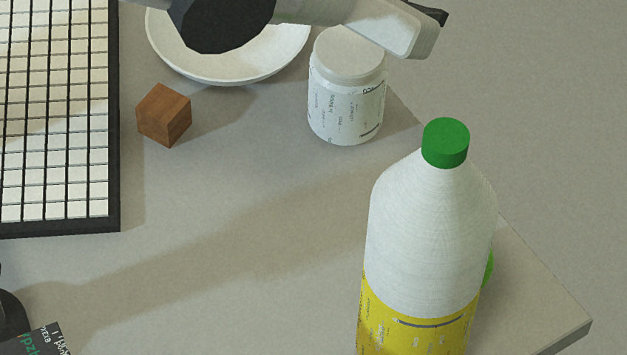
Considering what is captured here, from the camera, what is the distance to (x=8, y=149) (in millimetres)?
1183

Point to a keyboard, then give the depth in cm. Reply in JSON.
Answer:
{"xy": [59, 117], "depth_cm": 120.5}

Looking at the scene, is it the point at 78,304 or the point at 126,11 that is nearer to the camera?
the point at 78,304

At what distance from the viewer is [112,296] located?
1116 mm

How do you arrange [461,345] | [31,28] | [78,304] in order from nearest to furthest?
1. [461,345]
2. [78,304]
3. [31,28]

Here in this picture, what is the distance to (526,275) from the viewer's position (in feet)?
3.734

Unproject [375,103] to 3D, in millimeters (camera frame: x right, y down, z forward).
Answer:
(56, -67, 1175)

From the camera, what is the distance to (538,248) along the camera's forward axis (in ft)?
6.986

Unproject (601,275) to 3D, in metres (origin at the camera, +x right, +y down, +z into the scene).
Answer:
(0.462, 0.157, 2.102)

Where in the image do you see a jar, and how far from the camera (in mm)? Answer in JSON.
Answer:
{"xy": [346, 86], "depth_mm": 1147}

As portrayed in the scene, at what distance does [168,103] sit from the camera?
3.916 feet

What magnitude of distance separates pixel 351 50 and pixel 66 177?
278 mm

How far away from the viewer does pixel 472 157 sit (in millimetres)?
2234

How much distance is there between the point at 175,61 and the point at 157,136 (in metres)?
0.086

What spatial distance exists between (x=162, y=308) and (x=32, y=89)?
262 mm

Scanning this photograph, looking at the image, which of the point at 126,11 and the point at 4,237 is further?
the point at 126,11

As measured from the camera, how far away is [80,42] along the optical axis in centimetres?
126.0

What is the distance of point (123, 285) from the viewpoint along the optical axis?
112.2cm

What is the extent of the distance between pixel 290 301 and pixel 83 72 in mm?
309
